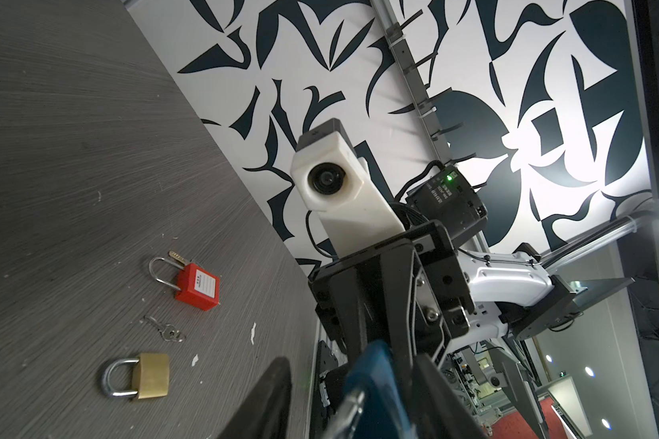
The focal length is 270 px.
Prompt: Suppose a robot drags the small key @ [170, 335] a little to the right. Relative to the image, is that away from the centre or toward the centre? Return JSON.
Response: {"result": "toward the centre"}

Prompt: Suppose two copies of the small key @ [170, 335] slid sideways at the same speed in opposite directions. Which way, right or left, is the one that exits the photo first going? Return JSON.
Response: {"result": "left"}

